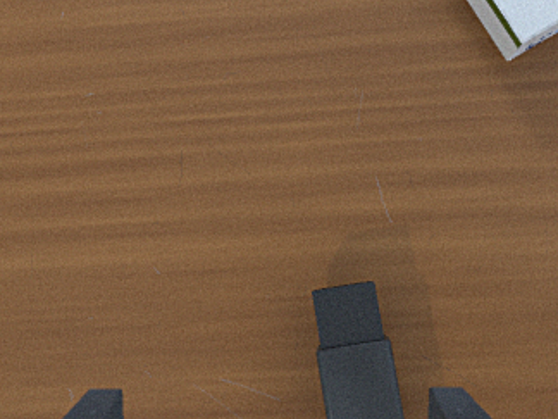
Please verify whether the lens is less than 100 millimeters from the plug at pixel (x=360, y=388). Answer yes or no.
No.

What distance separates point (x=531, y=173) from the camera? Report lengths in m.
~0.242 meters.

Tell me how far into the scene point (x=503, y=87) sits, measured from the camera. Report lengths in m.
~0.245 meters.

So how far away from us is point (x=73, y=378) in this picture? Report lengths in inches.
~9.8 inches.

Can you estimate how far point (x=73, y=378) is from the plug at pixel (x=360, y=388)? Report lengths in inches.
~3.6 inches.

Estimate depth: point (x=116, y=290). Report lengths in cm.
~25.0 centimeters.

